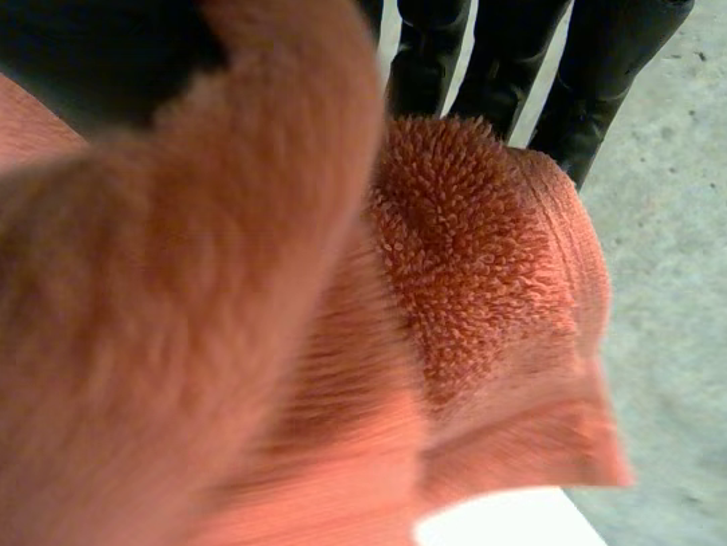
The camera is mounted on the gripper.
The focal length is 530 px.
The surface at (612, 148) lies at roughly 0.582 m from the camera.
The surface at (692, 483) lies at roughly 0.561 m from the camera.
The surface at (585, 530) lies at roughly 0.595 m from the camera.
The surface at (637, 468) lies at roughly 0.587 m from the camera.
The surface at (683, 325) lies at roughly 0.558 m from the camera.
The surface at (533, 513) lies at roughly 0.545 m from the camera.
